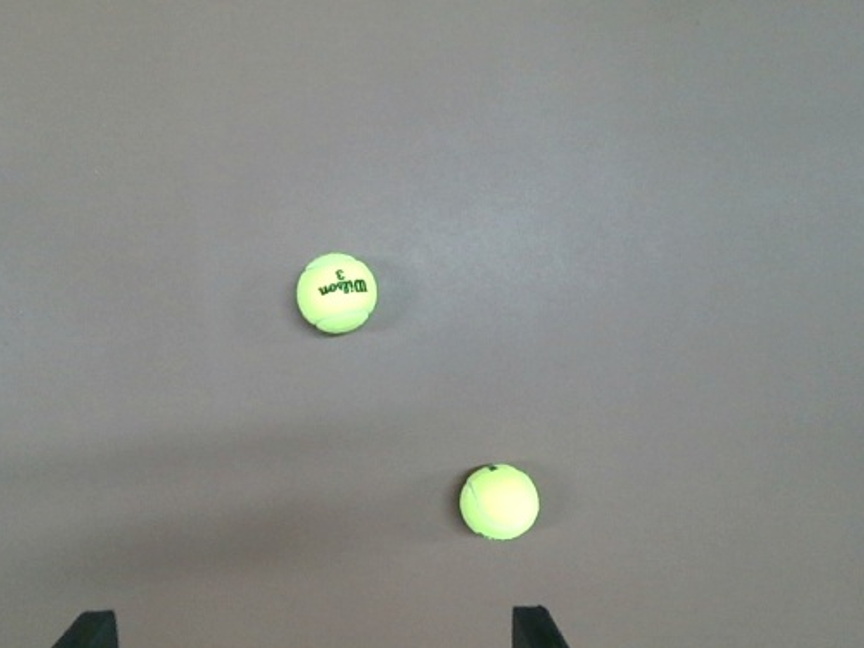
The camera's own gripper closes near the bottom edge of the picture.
Operator: Along the approach axis only, how far from the fingertips to the tennis ball at (339,291)?
Options: 40.0 centimeters | 19.0 centimeters
Robot: 40.0 centimeters
